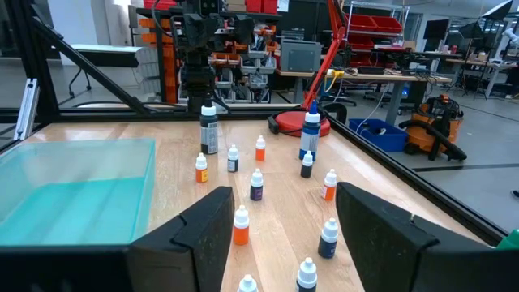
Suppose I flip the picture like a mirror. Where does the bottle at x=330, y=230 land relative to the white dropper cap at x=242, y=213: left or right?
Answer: left
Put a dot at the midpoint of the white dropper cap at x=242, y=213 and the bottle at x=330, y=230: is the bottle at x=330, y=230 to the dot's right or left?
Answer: right
